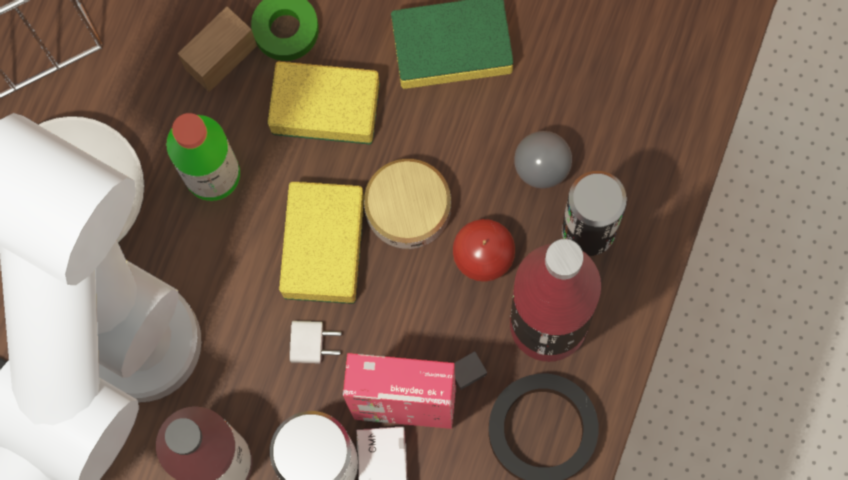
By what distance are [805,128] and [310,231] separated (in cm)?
100.8

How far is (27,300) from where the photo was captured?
133.2cm

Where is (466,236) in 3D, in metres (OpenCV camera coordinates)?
(0.041, -0.003, 1.735)

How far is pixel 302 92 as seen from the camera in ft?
5.860

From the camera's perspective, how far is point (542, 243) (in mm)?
1784

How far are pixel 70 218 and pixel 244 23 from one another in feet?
1.881

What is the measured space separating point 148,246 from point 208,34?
21.9 centimetres

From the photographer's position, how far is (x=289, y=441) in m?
1.636

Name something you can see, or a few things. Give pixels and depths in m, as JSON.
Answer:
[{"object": "sponge", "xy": [324, 103], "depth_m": 1.783}]

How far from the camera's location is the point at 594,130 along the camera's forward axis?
1.809 m

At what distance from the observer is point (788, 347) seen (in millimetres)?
2446

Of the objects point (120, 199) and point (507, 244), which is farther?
point (507, 244)

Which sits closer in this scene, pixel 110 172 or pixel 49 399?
pixel 110 172

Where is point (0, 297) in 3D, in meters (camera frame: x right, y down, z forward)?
(-0.419, 0.057, 1.785)

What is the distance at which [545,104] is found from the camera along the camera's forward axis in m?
1.816

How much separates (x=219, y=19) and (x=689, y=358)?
942 millimetres

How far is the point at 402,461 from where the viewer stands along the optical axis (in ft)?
5.572

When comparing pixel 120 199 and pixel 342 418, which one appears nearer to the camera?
pixel 120 199
